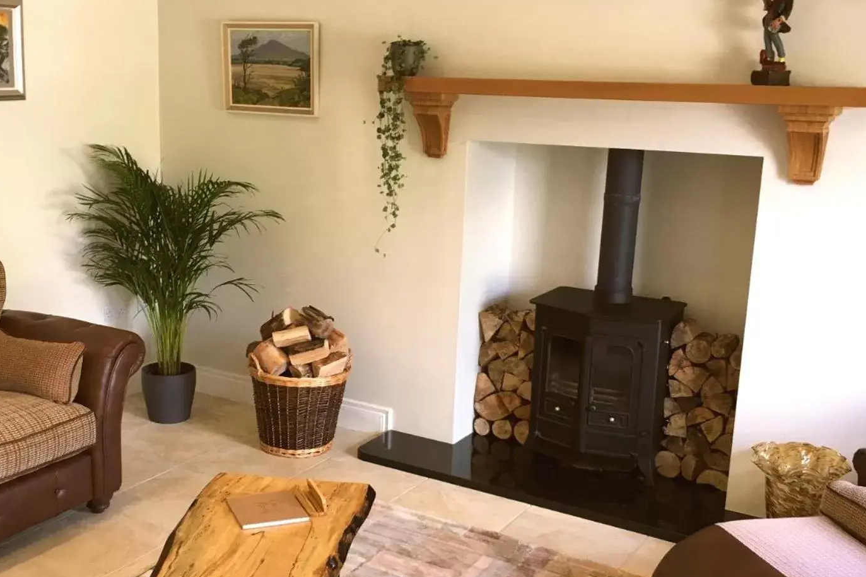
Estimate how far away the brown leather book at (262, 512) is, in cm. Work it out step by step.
Edges: (231, 512), (304, 507)
Actual span ~ 20.4 cm
Span in pixels = sqrt((304 - 231)**2 + (512 - 507)**2) = 73 px
Focal length ~ 1020 px
Distance = focal length * actual span / span in pixels = 1020 * 20.4 / 73 = 285.0 cm
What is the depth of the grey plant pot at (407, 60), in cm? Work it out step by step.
Edges: (387, 54), (427, 54)
Actual span ~ 16.1 cm
Span in pixels = 427 - 387 = 40 px
Distance = focal length * actual span / span in pixels = 1020 * 16.1 / 40 = 410.6 cm
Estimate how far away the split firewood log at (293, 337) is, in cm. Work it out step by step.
Edges: (271, 340), (309, 330)
Actual span ~ 16.5 cm
Span in pixels = sqrt((309 - 271)**2 + (340 - 330)**2) = 39 px
Distance = focal length * actual span / span in pixels = 1020 * 16.5 / 39 = 431.5 cm
